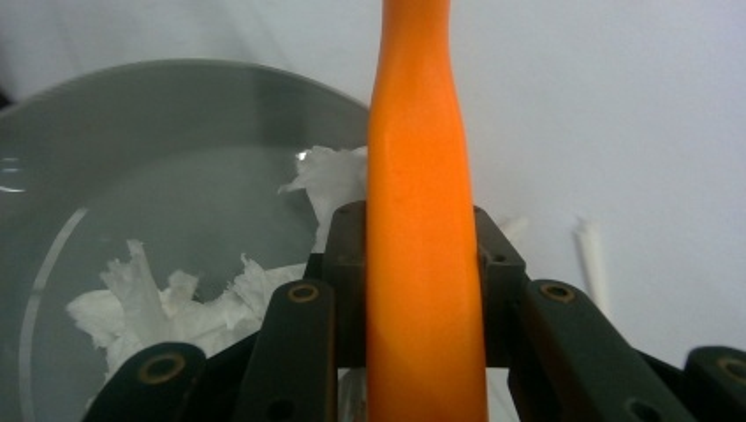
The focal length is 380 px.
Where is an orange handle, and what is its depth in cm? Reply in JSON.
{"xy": [426, 338], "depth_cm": 7.2}
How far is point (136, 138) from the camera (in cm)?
16.6
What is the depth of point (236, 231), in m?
0.159
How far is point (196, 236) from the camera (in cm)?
15.7
